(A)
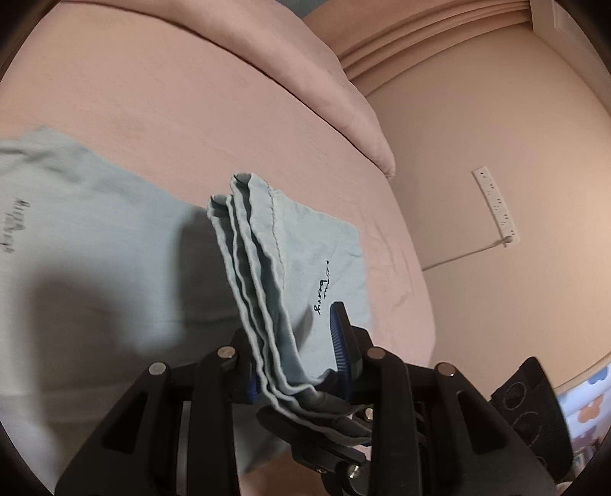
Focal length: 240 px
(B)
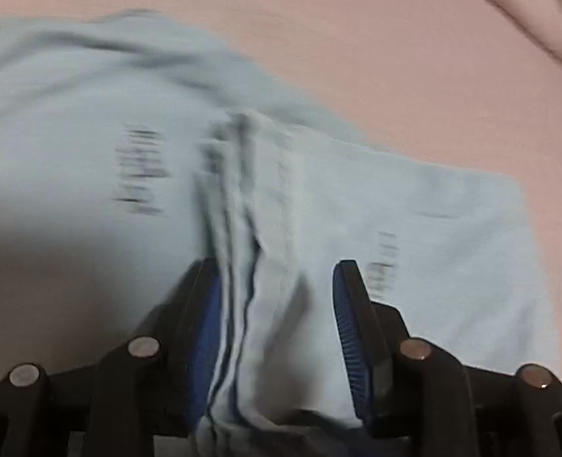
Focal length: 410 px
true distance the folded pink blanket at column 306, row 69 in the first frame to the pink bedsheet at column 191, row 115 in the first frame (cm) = 33.6
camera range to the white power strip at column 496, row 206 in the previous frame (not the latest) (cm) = 82.7
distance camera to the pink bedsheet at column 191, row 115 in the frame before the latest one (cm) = 19.6
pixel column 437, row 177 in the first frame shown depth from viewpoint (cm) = 104.7
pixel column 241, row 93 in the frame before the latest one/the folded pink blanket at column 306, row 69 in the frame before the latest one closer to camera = pixel column 241, row 93 in the frame before the latest one
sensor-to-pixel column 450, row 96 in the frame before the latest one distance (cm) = 100.2
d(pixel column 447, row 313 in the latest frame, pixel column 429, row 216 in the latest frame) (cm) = 4.8
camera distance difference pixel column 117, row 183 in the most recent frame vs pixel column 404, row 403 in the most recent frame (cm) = 5.0
